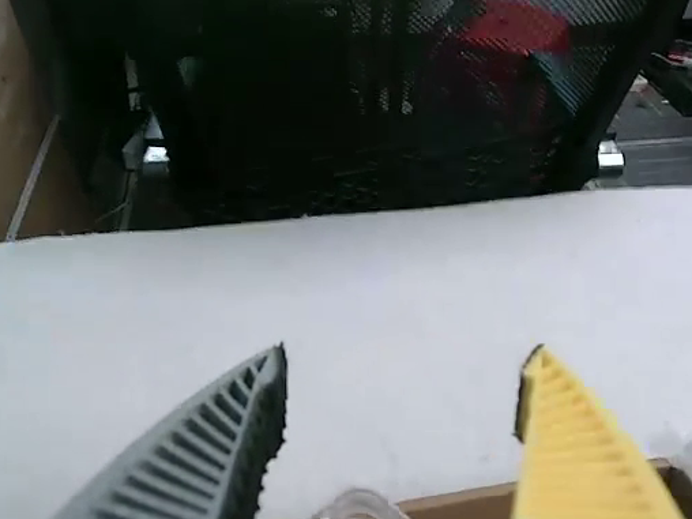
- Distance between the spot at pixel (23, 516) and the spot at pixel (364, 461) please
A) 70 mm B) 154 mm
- B
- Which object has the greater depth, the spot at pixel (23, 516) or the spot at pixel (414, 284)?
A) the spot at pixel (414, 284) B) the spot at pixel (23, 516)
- A
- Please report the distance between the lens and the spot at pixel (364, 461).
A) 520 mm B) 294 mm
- B
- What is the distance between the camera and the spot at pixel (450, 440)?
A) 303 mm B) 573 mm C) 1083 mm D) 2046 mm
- A
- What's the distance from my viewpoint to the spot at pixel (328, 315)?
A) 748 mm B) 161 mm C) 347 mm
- C
